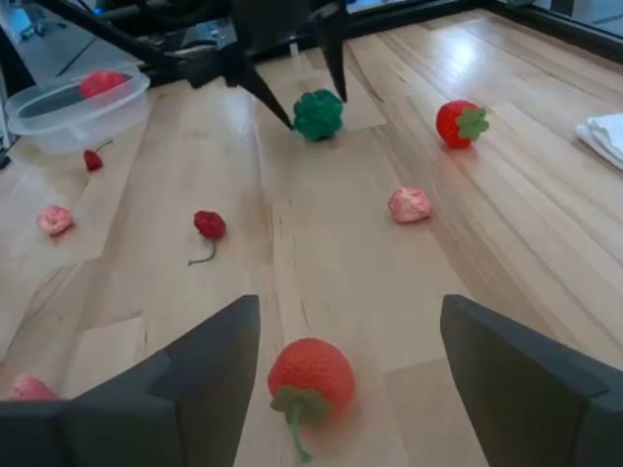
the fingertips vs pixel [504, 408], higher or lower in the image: higher
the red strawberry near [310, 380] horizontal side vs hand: left
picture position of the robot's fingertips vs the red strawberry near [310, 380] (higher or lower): higher
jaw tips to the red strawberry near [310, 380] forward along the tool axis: 2.2in
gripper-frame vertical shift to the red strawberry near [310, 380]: down 2.8in
